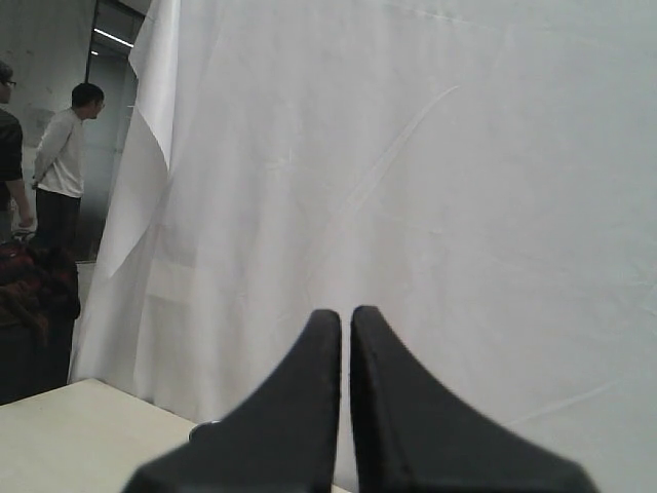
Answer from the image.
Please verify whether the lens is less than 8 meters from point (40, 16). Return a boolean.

true

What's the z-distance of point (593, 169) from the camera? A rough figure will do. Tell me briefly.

It's roughly 0.73 meters from the lens.

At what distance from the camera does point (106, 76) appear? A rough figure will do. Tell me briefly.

It's roughly 5.06 meters from the lens.

